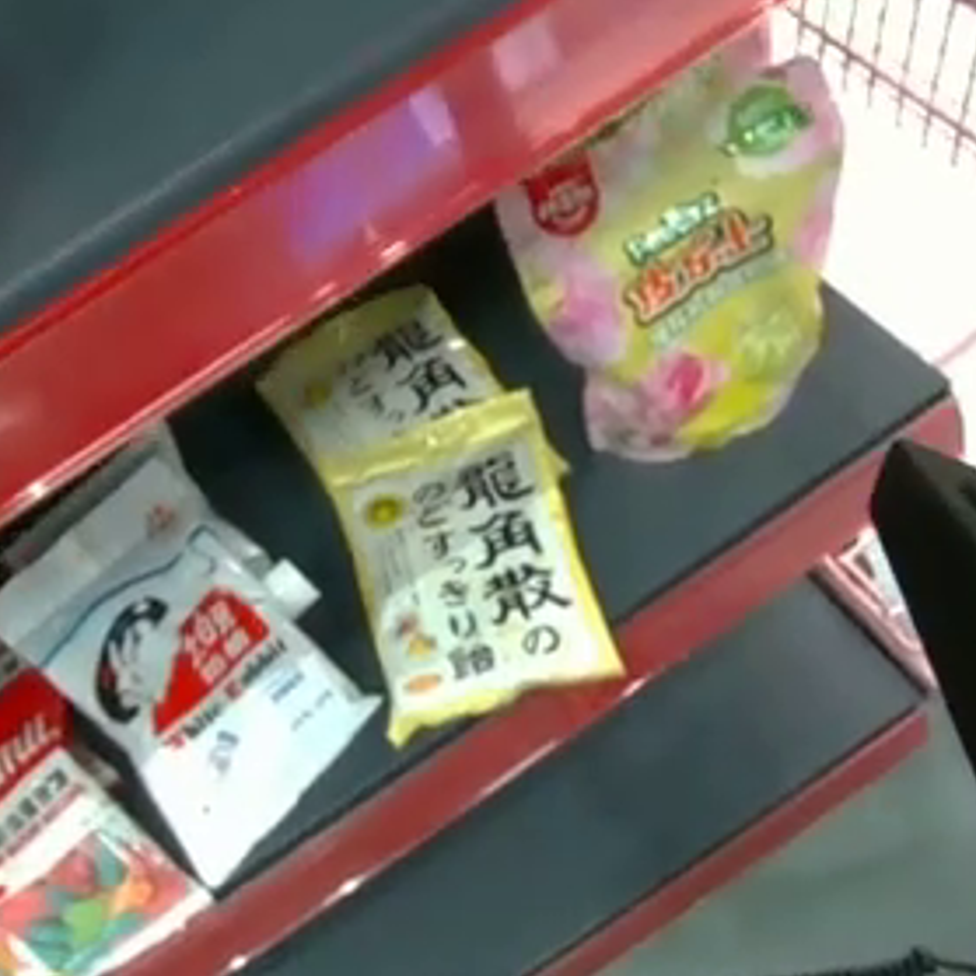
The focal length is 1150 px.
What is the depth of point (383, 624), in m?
0.649
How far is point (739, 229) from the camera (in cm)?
57.3
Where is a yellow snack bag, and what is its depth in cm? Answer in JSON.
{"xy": [477, 561], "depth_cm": 65.1}
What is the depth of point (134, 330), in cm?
28.4
